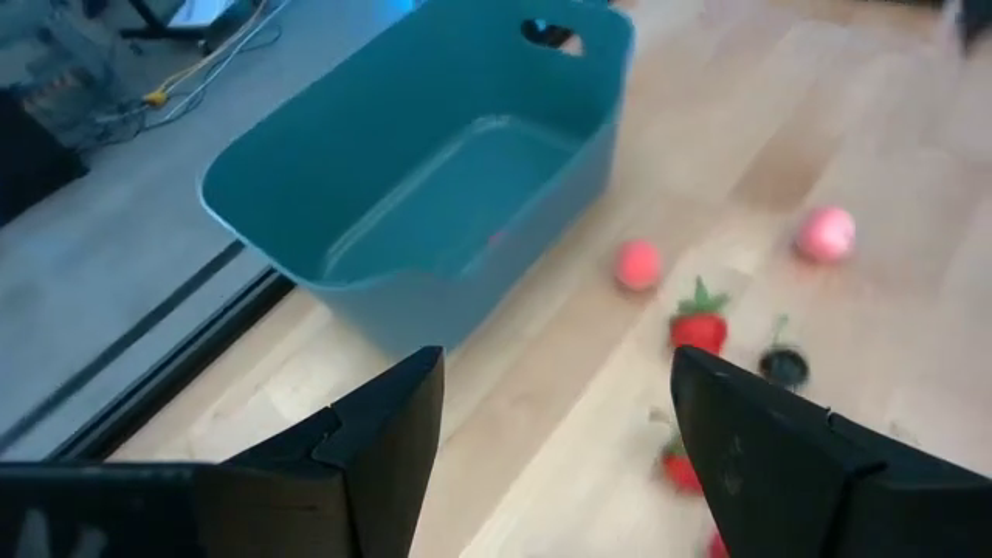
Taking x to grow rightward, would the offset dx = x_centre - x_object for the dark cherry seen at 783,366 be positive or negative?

Negative

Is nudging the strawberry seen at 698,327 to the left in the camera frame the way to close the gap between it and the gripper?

Yes

